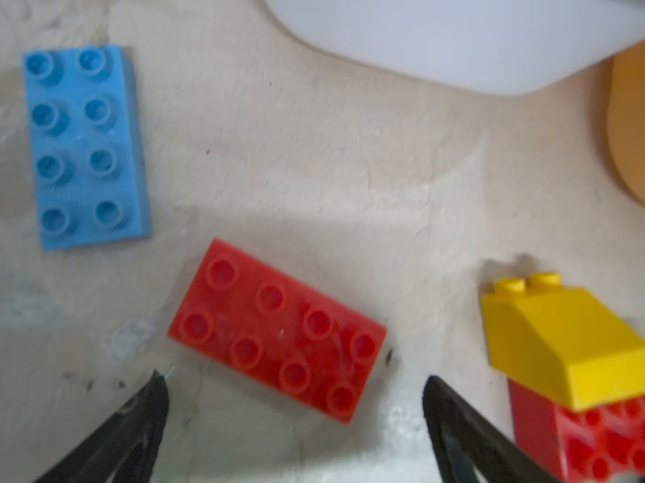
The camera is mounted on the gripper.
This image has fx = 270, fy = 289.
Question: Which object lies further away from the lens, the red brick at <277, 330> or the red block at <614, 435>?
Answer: the red block

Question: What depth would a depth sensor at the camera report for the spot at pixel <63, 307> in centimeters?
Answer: about 8.8 centimeters

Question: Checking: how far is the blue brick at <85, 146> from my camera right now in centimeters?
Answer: about 8.2 centimeters

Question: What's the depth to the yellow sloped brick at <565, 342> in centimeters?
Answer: about 9.8 centimeters

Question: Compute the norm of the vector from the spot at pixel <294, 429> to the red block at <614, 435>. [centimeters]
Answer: about 11.4 centimeters

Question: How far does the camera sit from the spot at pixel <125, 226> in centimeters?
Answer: about 8.4 centimeters

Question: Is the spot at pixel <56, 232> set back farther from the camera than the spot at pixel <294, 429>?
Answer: no

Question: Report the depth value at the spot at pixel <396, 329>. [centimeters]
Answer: about 11.4 centimeters

